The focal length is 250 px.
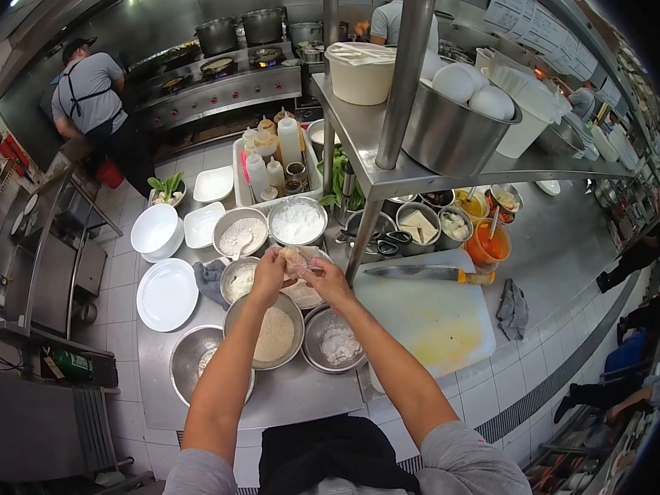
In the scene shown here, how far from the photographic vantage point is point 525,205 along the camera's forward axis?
2.890ft

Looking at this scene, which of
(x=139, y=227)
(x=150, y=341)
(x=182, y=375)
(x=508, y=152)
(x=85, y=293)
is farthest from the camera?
(x=85, y=293)

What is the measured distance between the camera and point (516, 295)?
64.3cm

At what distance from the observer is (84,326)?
121.0cm

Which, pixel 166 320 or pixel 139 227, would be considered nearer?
pixel 166 320

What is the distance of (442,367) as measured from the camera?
1.850ft

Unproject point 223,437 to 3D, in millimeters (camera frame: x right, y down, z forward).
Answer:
(-136, 255, 246)

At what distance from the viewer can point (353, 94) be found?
0.339 m

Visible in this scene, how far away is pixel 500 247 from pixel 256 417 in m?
0.890

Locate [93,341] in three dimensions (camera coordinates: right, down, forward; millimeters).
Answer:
(-1817, 720, 1212)

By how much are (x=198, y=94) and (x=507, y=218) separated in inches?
84.97

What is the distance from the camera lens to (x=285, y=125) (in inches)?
27.31

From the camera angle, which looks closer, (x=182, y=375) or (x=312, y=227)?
(x=182, y=375)

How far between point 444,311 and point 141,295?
0.908 metres

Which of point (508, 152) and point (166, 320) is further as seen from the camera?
point (166, 320)

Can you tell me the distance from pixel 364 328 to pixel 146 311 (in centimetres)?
63.1

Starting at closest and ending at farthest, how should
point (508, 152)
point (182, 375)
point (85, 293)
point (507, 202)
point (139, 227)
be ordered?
1. point (508, 152)
2. point (182, 375)
3. point (139, 227)
4. point (507, 202)
5. point (85, 293)

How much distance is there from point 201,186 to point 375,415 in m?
1.465

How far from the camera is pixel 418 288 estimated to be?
2.185 feet

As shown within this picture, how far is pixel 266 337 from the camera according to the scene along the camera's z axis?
53.0cm

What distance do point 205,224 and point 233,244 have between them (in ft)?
0.538

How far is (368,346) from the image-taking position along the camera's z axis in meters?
0.435

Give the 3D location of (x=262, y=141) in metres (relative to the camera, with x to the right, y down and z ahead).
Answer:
(-0.184, -0.302, 0.655)
